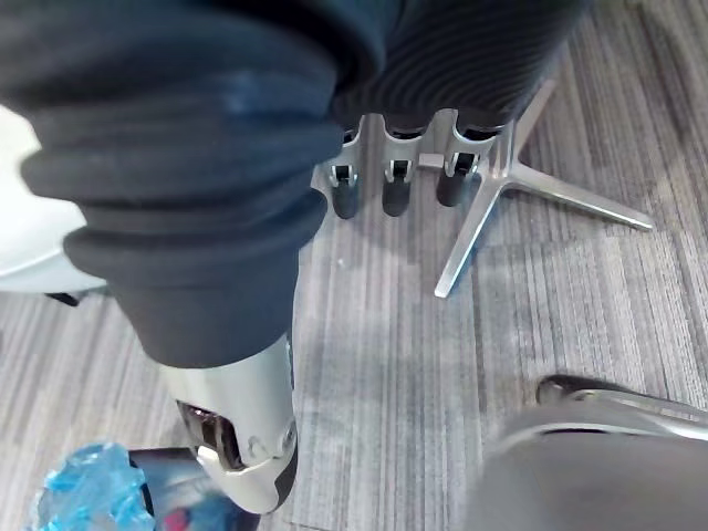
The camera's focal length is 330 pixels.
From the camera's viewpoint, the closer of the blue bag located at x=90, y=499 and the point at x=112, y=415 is the blue bag located at x=90, y=499.
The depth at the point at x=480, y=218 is 22 in.
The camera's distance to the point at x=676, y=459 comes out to 6 in.
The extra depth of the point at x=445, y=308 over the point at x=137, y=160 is 21 in.
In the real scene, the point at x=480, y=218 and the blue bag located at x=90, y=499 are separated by 25 in, point to point.
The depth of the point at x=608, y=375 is 18 in.
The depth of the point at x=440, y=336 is 22 in.
